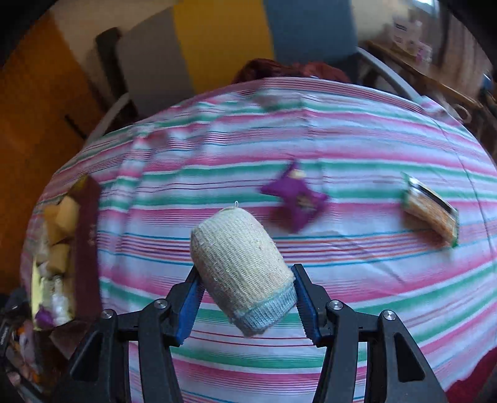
Input: 3 cm: is the knitted mitt wider than that?
Output: Yes.
Input: Estimate the distance that separates the purple packet near x=295, y=201 and the tray near x=90, y=217. Tell me briefly.
Output: Straight line: 31.8 cm.
Input: Which is closer: the tray, the purple packet? Tell me briefly.
Output: Closer: the purple packet
Input: Find the depth of the knitted mitt. Tell me briefly.
Output: Looks like 9.3 cm.
